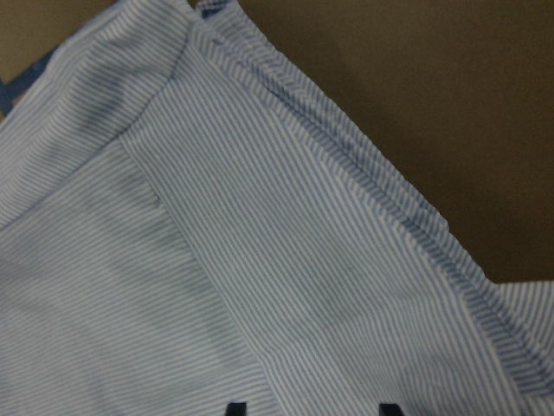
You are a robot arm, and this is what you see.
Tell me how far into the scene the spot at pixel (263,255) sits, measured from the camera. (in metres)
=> 0.176 m
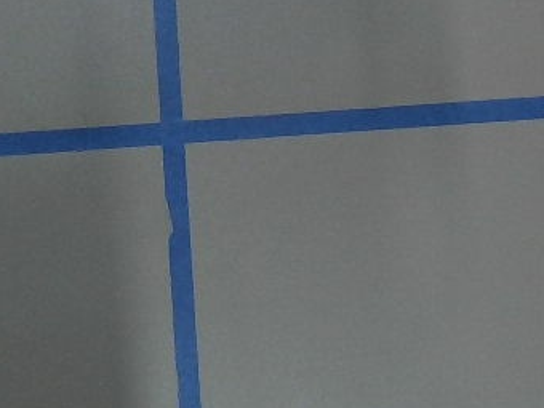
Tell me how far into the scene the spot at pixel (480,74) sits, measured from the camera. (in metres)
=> 0.334 m
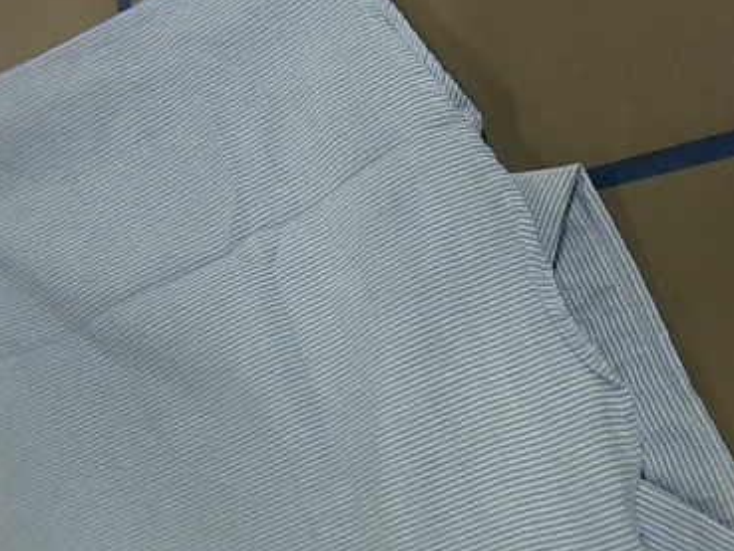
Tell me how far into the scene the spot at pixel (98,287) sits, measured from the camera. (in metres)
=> 0.470 m
